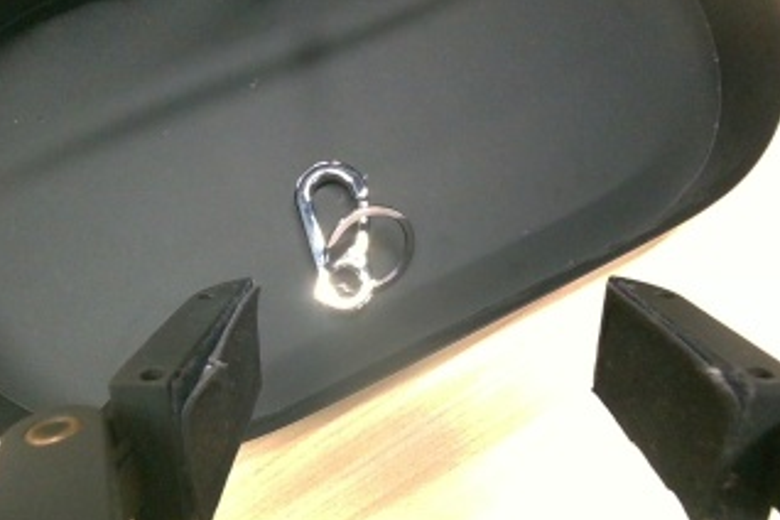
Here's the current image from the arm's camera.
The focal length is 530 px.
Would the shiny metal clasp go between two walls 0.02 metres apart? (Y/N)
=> N
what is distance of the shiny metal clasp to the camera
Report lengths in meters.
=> 0.171 metres.
